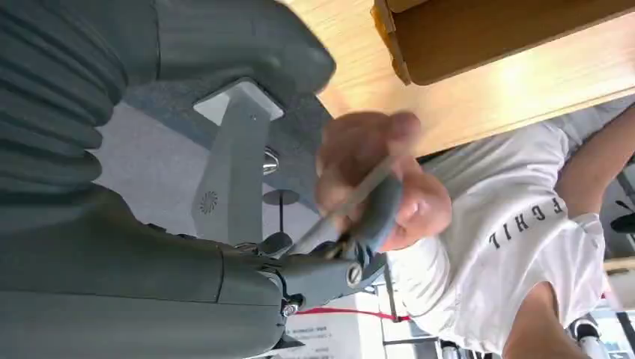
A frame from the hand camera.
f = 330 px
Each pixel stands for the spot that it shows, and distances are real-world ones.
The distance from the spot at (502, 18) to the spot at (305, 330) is 4564 millimetres.
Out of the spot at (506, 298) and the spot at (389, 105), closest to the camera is the spot at (389, 105).
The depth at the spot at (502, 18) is 180 millimetres.
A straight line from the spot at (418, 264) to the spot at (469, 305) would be 147 millimetres long.
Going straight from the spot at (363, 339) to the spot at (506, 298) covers 4248 millimetres.
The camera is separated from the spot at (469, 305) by 609 millimetres.
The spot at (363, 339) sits 4385 millimetres from the camera.
